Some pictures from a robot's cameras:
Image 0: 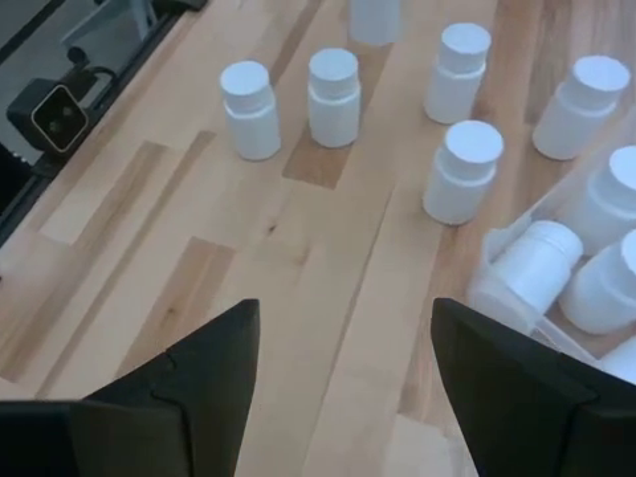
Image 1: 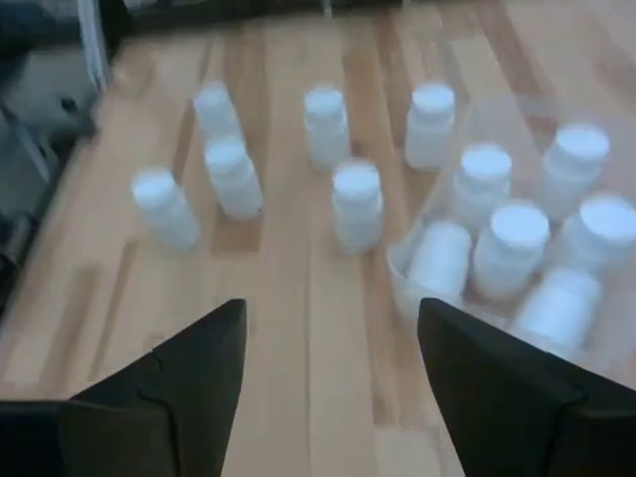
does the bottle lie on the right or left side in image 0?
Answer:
Right.
